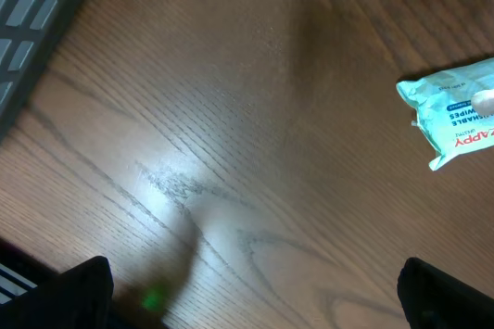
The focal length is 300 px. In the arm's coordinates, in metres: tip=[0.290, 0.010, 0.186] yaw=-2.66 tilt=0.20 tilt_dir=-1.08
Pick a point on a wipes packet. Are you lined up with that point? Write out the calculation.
Wipes packet: at (461, 131)
Going straight down, the gripper lands at: (253, 150)
Error right in the image ~ 0.164 m
Error up in the image ~ 0.027 m
Image right, in the arm's axes = (cos(yaw), sin(yaw)) = (cos(-2.66), sin(-2.66)) = (-0.886, -0.463)
Image up, in the arm's axes = (-sin(yaw), cos(yaw)) = (0.463, -0.886)
Move = error right * image right + error up * image up = 0.164 * (-0.886, -0.463) + 0.027 * (0.463, -0.886) = (-0.133, -0.100) m
Goal = tip + move = (0.290, 0.010) + (-0.133, -0.100) = (0.157, -0.090) m
Length of the move = sqrt((-0.133)**2 + (-0.100)**2) = 0.166 m
Lined up (within 0.02 m)? 0.166 >= 0.02, so no
